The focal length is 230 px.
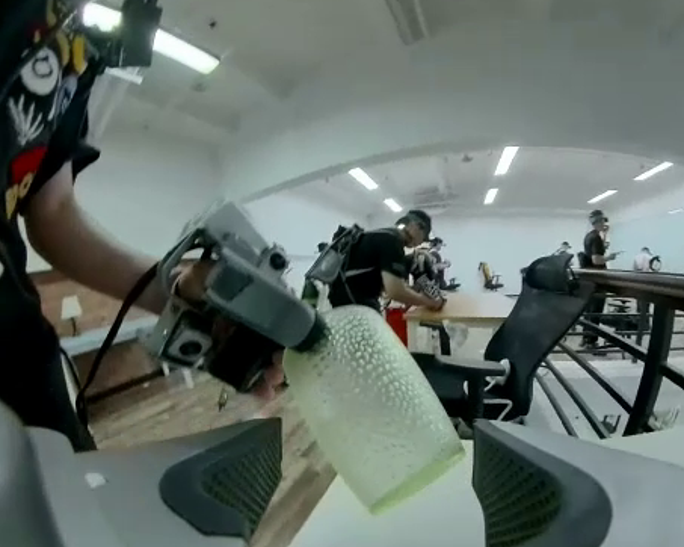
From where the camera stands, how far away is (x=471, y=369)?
59.2 cm

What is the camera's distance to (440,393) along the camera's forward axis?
28.13 inches

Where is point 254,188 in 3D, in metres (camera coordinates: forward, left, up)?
(2.899, 1.131, 1.107)

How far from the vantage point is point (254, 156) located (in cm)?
288.0

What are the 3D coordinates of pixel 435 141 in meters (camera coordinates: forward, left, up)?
(1.850, -0.792, 1.218)

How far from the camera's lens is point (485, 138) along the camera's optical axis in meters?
1.639

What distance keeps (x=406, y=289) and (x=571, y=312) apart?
0.766 m

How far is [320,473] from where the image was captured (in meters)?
1.004

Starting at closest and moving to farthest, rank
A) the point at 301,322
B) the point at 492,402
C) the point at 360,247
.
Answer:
the point at 301,322 < the point at 492,402 < the point at 360,247

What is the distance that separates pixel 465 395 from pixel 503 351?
0.387 metres

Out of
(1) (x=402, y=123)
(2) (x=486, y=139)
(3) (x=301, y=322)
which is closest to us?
(3) (x=301, y=322)

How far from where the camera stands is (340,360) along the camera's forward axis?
0.342 ft

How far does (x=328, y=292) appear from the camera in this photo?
4.336ft

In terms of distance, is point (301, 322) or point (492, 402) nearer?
point (301, 322)

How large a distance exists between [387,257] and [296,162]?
1967mm

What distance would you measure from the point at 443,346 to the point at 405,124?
78.56 inches

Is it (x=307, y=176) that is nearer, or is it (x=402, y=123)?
(x=402, y=123)

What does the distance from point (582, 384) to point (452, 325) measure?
1483mm

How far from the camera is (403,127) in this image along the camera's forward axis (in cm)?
197.0

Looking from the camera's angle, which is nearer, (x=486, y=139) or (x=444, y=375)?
(x=444, y=375)

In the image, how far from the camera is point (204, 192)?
10.045ft

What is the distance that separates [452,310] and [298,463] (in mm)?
1349

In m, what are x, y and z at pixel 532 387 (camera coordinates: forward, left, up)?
(0.621, -0.732, -0.423)
